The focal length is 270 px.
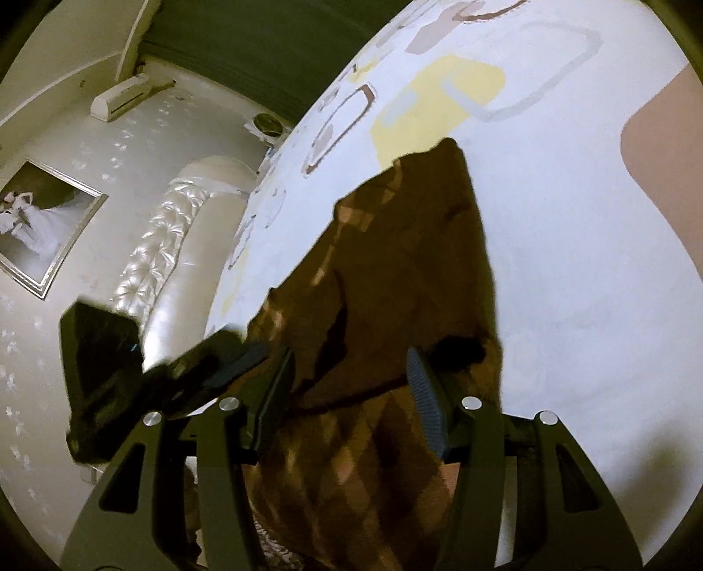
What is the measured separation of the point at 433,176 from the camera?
0.19m

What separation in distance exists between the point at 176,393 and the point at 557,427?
18.0 cm

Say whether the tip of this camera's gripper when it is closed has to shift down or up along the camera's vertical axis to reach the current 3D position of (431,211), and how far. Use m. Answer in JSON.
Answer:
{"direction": "up", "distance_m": 0.087}

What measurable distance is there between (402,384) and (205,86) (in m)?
3.55

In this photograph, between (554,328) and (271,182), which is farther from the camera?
(271,182)

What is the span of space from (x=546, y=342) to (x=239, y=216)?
5.351 feet

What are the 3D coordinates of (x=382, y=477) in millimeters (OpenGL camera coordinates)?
(17, -110, -125)

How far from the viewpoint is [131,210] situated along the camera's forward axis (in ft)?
4.36

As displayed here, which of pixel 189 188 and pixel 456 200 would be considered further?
pixel 189 188

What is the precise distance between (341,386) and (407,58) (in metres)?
0.58

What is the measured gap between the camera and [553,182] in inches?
4.44

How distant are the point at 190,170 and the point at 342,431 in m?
1.96

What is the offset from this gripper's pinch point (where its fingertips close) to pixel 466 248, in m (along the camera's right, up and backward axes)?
(0.064, 0.057, -0.015)

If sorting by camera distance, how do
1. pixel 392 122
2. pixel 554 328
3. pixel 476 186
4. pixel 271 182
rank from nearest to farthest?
pixel 554 328 → pixel 476 186 → pixel 392 122 → pixel 271 182

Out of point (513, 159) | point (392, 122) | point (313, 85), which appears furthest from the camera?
point (313, 85)

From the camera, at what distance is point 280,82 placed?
85.87 inches

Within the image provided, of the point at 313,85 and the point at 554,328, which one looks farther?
the point at 313,85

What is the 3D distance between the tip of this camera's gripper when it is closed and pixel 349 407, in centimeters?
6.4

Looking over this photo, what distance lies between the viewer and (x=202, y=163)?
1.58 m

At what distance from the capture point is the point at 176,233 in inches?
49.71

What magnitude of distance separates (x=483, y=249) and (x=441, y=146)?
0.11 m

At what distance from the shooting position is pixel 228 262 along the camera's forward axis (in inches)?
47.56

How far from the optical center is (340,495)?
0.14 m

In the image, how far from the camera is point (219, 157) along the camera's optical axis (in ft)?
5.63

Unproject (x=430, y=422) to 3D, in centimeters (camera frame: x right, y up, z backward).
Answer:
(2.6, -4.5, -7.8)

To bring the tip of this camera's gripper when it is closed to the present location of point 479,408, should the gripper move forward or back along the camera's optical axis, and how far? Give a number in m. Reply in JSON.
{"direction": "back", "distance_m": 0.055}

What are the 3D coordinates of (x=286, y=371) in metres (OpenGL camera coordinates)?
(-0.026, -0.035, -0.103)
